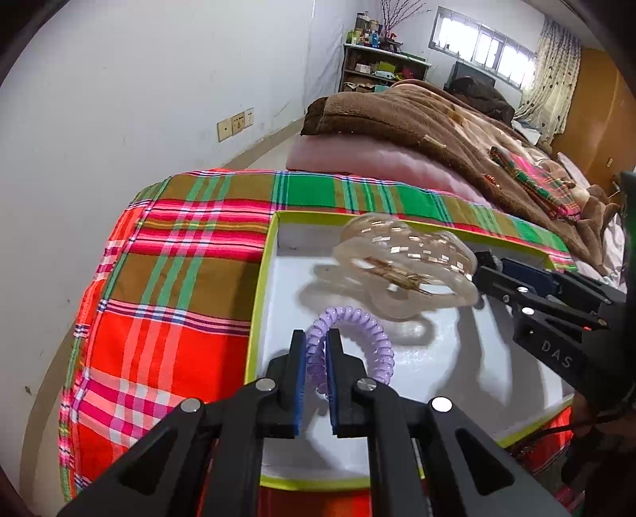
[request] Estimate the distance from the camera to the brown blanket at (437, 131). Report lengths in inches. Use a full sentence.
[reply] The brown blanket at (437, 131) lies at roughly 14.2 inches from the camera.
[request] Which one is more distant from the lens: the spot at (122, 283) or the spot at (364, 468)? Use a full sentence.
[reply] In terms of distance to the camera, between the spot at (122, 283) and the spot at (364, 468) the larger belongs to the spot at (122, 283).
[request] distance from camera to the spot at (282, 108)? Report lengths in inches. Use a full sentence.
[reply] The range from the camera to the spot at (282, 108) is 45.7 inches.
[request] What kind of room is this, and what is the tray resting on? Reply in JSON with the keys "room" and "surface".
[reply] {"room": "bedroom", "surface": "plaid cloth"}
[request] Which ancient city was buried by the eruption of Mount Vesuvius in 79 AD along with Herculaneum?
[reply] Pompeii was buried by that eruption along with Herculaneum.
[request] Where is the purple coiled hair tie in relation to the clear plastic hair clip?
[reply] The purple hair tie is in front of the clear hair clip, between the gripper's jaws.
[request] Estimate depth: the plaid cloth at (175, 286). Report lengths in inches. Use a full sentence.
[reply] The photo places the plaid cloth at (175, 286) at a depth of 5.7 inches.
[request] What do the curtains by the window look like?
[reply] They are pale with a pattern of small spots.
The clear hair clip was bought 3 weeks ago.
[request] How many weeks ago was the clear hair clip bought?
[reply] The clear hair clip was bought 3 weeks ago.
